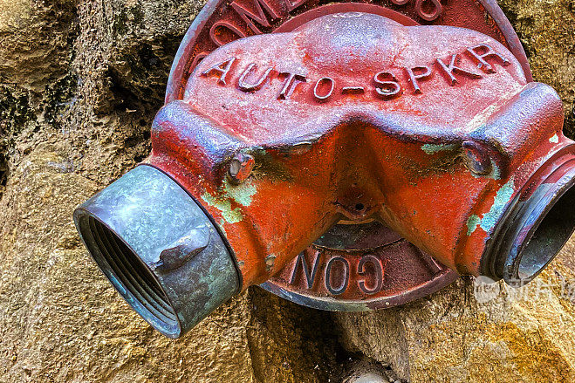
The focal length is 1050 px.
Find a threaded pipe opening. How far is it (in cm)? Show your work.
Pixel: (129, 275)
Edges: (81, 216), (177, 334)
Span in the image = √((177 − 81)² + (334 − 216)²) = 152 px
Actual span ≈ 8.3 cm
Distance = focal length × actual span / span in the image = 1050 × 8.3 / 152 = 57.3 cm
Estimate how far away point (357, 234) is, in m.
0.66
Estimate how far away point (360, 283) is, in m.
0.66
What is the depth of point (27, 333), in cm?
69.4
